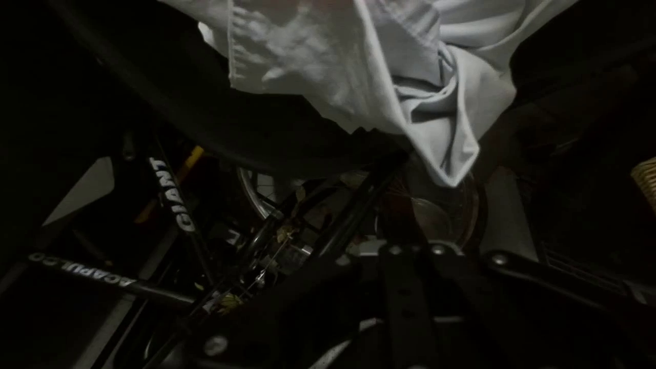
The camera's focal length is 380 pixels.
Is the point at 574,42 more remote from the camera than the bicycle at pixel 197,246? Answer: Nope
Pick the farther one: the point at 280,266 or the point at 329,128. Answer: The point at 280,266
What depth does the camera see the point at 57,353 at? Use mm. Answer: About 1099 mm
